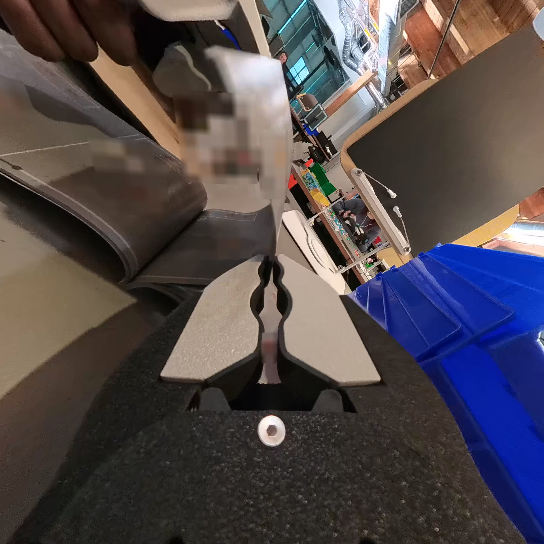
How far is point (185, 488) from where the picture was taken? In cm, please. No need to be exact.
4 cm

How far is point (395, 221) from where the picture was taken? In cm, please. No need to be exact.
49 cm

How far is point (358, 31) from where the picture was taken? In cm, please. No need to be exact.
487 cm

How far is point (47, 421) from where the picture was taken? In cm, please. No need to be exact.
9 cm

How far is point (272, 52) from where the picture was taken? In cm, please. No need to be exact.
337 cm

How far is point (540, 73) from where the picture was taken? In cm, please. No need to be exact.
45 cm

